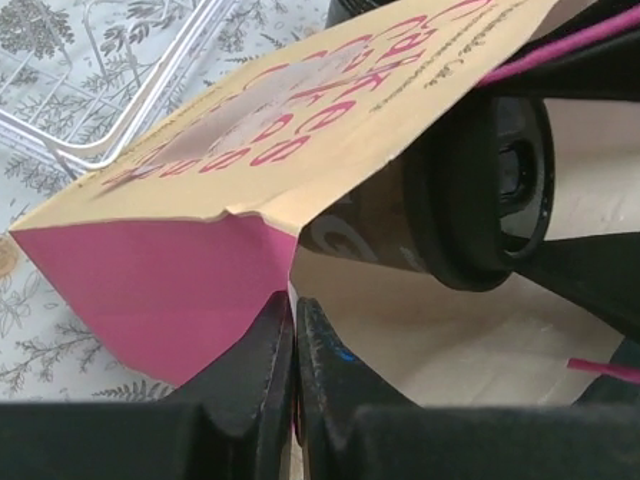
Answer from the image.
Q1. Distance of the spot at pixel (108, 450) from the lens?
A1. 3.1 centimetres

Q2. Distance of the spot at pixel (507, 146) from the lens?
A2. 19.9 centimetres

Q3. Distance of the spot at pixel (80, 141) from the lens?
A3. 42.2 centimetres

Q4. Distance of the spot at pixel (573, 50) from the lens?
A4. 14.8 centimetres

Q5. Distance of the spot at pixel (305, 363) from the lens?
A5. 9.8 centimetres

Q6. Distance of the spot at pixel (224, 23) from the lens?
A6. 48.7 centimetres

